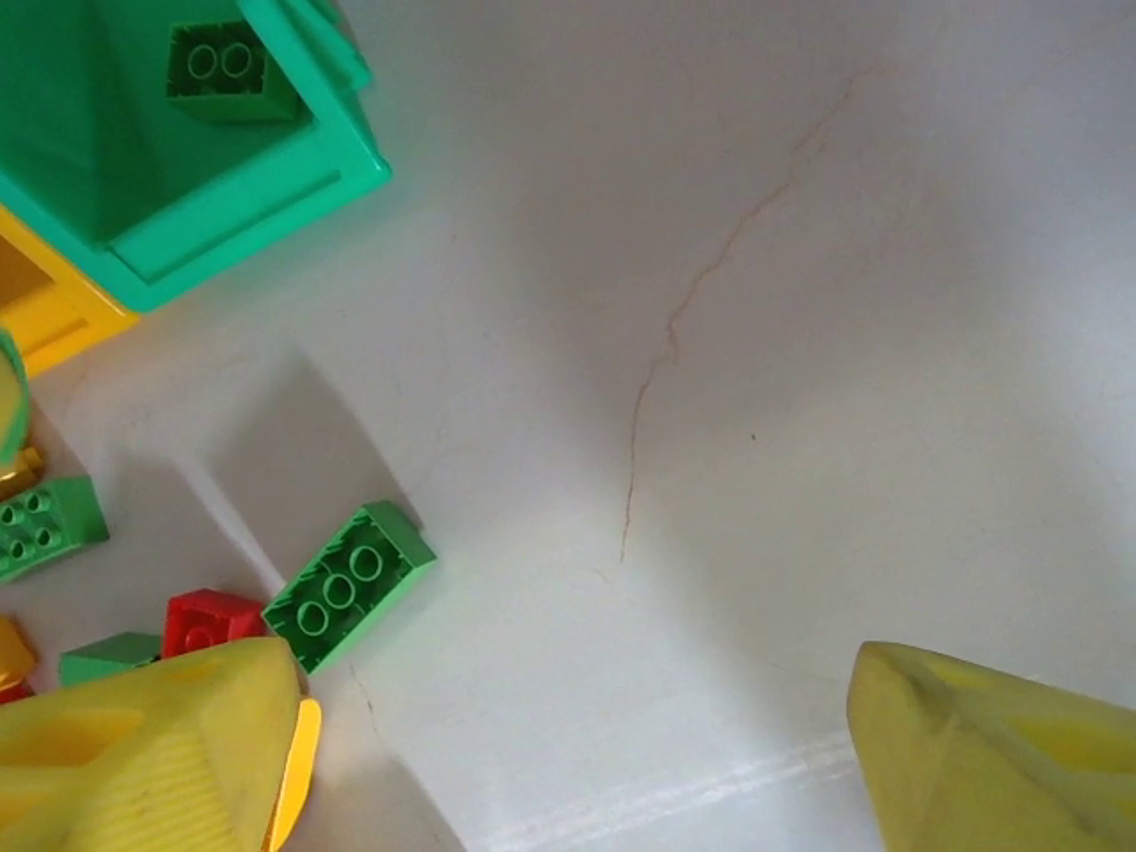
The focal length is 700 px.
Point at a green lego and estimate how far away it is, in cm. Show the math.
Location: (377, 558)
Edge pixels: (318, 555), (379, 616)
Apparent size = √((379 - 318)² + (616 - 555)²) = 86 px
True size ≈ 3.4 cm
Depth = focal length × true size / apparent size = 700 × 3.4 / 86 = 27.7 cm
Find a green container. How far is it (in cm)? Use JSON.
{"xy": [155, 187], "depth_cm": 29.9}
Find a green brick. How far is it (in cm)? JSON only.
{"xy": [125, 652], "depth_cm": 28.6}
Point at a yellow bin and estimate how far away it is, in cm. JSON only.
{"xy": [57, 315], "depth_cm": 27.2}
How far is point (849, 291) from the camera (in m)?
0.235
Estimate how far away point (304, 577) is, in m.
0.268
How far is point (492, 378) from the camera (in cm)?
26.8
